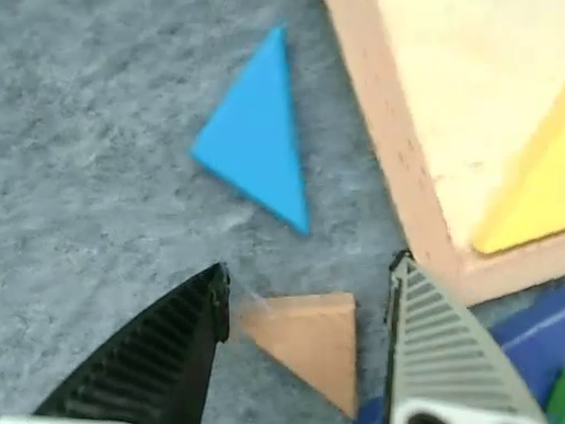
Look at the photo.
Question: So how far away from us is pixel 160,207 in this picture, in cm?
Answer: The depth is 12.5 centimetres.

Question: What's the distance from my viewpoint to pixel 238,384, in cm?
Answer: Approximately 14.2 centimetres.

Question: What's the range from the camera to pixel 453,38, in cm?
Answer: I'd say 10.8 centimetres.

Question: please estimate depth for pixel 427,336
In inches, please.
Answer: Roughly 3.8 inches from the viewpoint.

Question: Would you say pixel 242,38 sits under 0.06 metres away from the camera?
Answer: no

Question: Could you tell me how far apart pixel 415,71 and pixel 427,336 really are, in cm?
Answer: About 5.6 centimetres.

